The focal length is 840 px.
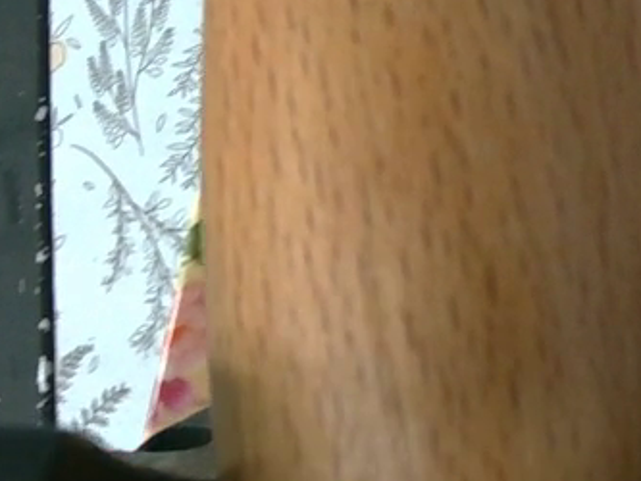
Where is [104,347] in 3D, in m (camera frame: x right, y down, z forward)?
(-0.066, 0.033, 0.282)

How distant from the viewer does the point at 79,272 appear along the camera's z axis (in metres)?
0.290

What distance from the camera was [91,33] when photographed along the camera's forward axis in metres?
0.298

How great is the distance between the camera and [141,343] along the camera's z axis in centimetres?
27.5

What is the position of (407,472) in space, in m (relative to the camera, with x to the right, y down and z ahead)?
(0.005, 0.012, 0.043)

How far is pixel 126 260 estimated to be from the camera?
0.282 meters

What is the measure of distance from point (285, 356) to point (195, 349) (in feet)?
0.716

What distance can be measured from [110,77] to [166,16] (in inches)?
1.12

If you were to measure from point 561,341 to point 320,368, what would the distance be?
13 mm

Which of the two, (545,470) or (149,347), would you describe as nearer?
(545,470)

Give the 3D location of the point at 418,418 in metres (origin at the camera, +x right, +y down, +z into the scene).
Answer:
(0.005, 0.009, 0.043)

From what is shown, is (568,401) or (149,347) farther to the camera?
(149,347)

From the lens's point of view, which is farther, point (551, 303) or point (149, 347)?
point (149, 347)

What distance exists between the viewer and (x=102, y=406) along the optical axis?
280 millimetres

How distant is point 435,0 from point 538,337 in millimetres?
20

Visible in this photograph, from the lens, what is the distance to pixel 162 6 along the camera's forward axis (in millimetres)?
285

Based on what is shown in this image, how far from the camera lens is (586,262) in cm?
4.5

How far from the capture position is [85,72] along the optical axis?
29.8cm

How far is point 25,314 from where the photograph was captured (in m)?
0.299
